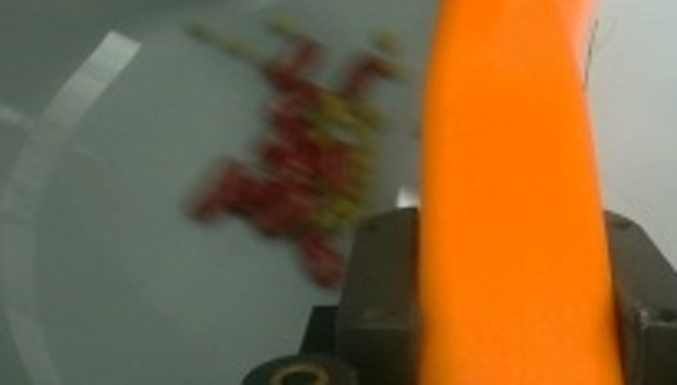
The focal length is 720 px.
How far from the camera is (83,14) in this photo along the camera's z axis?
0.710 feet

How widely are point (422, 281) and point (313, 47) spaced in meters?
0.126

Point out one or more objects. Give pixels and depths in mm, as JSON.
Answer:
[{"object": "spatula", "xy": [517, 212], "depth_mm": 86}, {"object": "pan", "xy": [93, 327], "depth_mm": 168}]

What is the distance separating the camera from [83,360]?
0.164m

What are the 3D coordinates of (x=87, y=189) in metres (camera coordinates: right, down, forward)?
(-0.062, -0.001, 0.188)

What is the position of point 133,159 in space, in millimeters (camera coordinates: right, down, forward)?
(-51, -8, 190)

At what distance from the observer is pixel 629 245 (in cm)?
8.9

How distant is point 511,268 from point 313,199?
97mm

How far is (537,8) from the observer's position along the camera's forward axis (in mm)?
105

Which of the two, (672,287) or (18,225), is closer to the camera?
(672,287)

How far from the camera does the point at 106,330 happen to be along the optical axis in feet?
0.548

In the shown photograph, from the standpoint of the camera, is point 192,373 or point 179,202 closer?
point 192,373

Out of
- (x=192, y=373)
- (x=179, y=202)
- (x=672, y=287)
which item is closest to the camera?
(x=672, y=287)

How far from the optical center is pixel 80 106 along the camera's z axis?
202 mm

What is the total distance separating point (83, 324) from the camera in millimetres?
169

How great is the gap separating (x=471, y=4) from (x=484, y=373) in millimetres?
57

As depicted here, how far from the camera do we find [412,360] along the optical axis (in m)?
0.077

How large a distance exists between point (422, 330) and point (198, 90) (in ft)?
0.438
